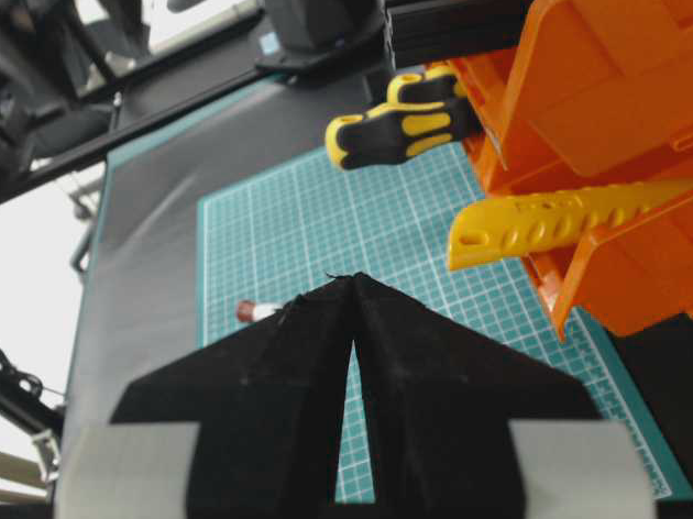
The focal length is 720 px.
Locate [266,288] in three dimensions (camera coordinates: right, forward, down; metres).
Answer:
(-0.067, 0.599, 0.024)

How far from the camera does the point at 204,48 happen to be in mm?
980

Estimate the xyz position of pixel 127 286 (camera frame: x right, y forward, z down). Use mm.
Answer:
(-209, 677, 26)

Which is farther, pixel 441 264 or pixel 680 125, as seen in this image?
pixel 441 264

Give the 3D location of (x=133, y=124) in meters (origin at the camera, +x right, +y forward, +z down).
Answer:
(-0.259, 0.871, -0.164)

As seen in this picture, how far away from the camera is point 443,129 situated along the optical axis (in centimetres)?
36.4

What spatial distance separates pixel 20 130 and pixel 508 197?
857 mm

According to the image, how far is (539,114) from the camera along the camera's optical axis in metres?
0.216

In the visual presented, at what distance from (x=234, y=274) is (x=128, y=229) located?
176 millimetres

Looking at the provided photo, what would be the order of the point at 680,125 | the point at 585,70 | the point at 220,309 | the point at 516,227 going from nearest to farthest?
the point at 585,70, the point at 680,125, the point at 516,227, the point at 220,309

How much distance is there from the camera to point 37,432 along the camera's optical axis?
1.877 feet

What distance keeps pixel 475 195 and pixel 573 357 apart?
17.7cm

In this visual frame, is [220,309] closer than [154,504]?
No

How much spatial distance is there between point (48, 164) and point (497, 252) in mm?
751

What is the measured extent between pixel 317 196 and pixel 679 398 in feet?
1.170

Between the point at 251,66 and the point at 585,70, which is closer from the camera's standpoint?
the point at 585,70

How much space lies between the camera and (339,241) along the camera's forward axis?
60.3cm

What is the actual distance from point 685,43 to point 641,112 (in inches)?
1.01

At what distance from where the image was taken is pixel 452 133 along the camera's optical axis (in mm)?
366

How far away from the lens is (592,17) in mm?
188

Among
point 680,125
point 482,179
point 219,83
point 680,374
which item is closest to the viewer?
point 680,125

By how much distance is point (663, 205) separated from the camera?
0.245 meters

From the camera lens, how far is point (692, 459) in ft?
1.247
